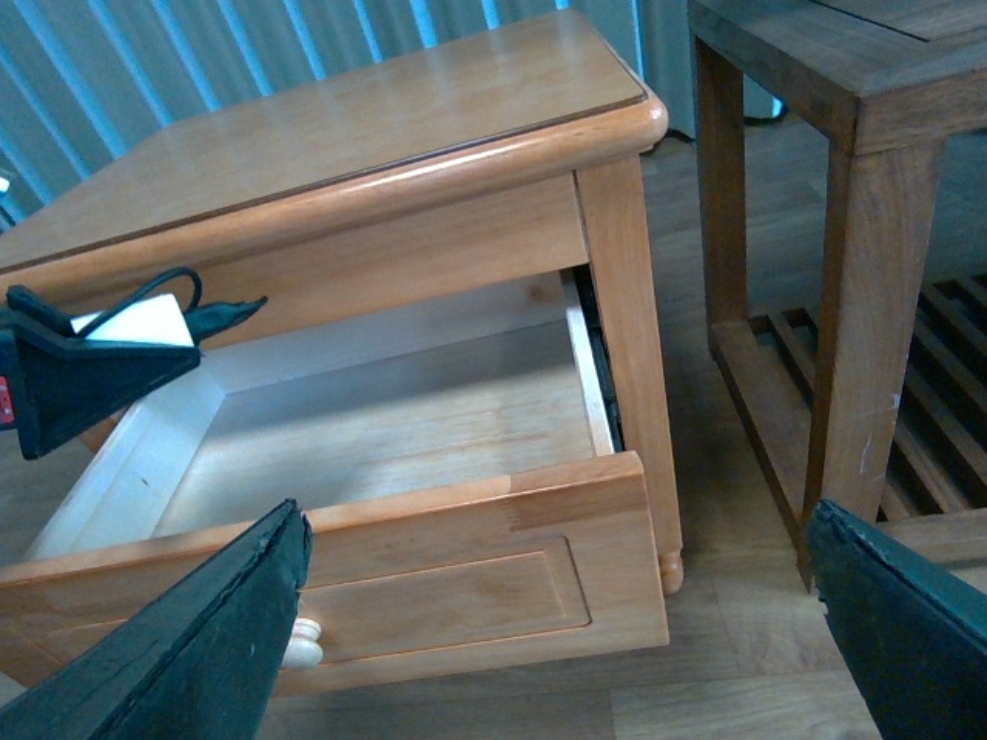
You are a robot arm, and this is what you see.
### What is the forward (approach-axis) distance from the jaw tips to the point at (147,321)? Use cm. Round it. Number only.
18

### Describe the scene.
A wooden cabinet stands on a wood-look floor with its empty drawer pulled open. A darker wooden table with a slatted lower shelf is to its right, and a vertically striped surface is behind. Dark gripper fingers show at the lower edges, and a black object with a white part and a cable is at the left.

### Is the target, the point at (147,321), left or right of where the fingers are?
left

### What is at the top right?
A dark wooden table with a slatted lower shelf

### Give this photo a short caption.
Open, empty drawer in a wooden cabinet

